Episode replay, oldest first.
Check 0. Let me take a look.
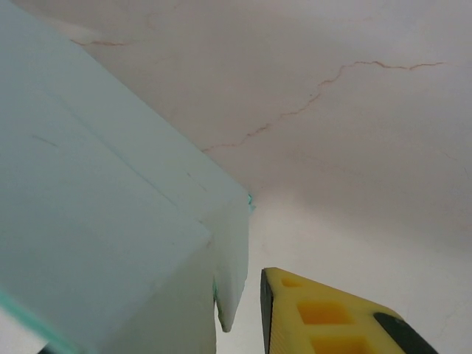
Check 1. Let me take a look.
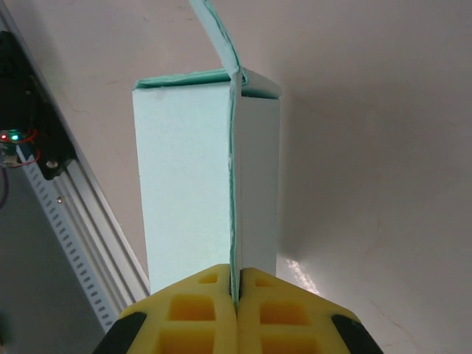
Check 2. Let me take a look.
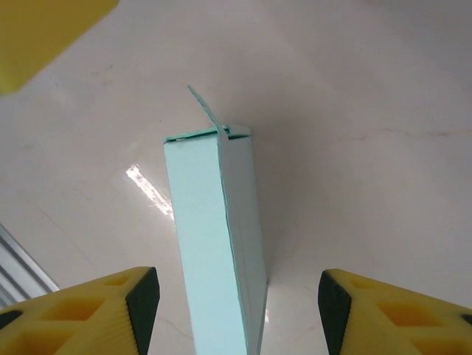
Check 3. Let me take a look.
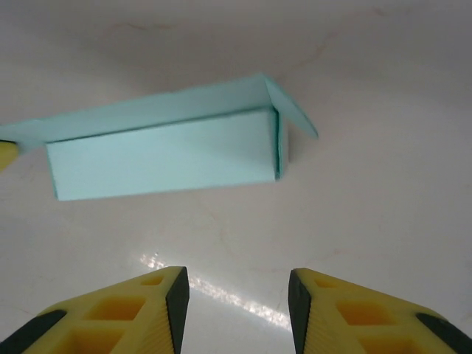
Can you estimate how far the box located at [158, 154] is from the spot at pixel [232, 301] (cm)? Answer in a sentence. Measured point to point, the spot at pixel [232, 301] and the box located at [158, 154] are 18.1 centimetres apart.
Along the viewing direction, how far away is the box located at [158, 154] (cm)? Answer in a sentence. The box located at [158, 154] sits 16.8 centimetres from the camera.
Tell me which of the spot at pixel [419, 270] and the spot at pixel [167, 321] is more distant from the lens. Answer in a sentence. Of the spot at pixel [419, 270] and the spot at pixel [167, 321], the one farther from the camera is the spot at pixel [419, 270].
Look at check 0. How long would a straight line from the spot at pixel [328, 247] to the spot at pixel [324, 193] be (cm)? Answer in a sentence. The estimated distance from the spot at pixel [324, 193] to the spot at pixel [328, 247] is 3.6 centimetres.
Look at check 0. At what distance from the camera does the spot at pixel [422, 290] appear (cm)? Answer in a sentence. Seen from the camera, the spot at pixel [422, 290] lies at a depth of 18.9 centimetres.
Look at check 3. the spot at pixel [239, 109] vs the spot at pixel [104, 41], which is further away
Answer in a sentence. Comparing the spot at pixel [239, 109] with the spot at pixel [104, 41], the object at greater depth is the spot at pixel [104, 41].
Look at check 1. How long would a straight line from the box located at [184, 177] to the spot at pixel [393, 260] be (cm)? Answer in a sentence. The box located at [184, 177] and the spot at pixel [393, 260] are 17.6 centimetres apart.
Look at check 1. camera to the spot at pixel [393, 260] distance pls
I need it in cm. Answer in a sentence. Measured from the camera, the spot at pixel [393, 260] is 20.8 centimetres away.
